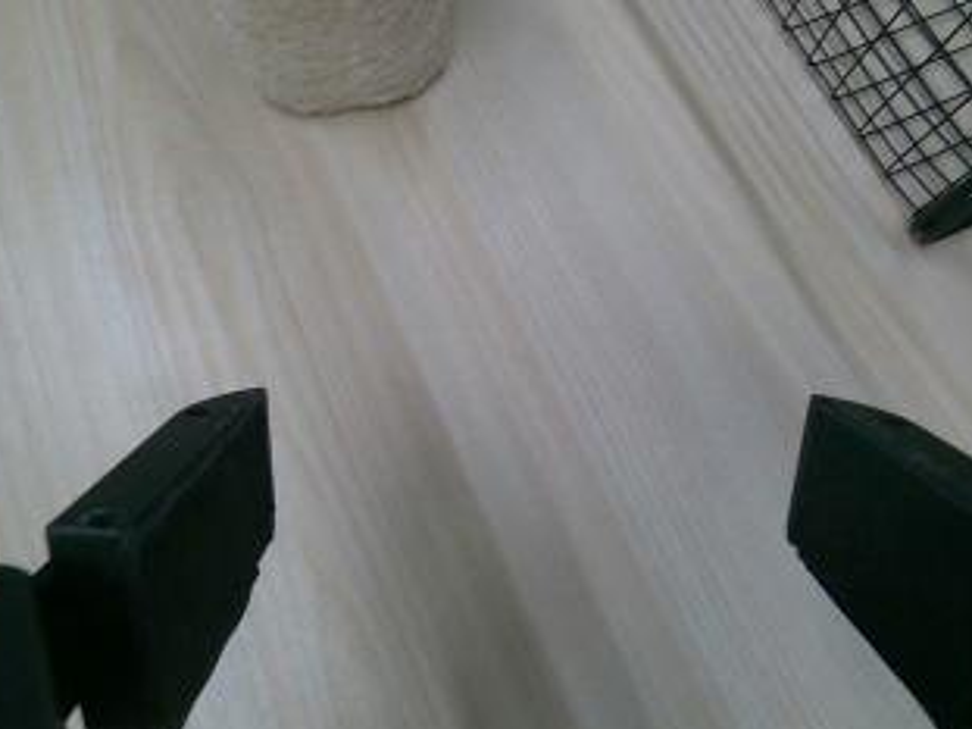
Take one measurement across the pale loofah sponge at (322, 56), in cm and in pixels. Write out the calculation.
Real size ≈ 5.1 cm
Edges: (248, 56), (445, 56)
Size in pixels = 445 - 248 = 197 px
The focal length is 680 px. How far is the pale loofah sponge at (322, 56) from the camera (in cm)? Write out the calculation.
Distance = focal length * real size / size in pixels = 680 * 5.1 / 197 = 17.6 cm
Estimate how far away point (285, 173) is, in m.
0.18
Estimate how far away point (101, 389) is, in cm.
16.2
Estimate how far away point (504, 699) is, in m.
0.15
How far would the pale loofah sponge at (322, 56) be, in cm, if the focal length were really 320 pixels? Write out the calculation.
Distance = focal length * real size / size in pixels = 320 * 5.1 / 197 = 8.3 cm
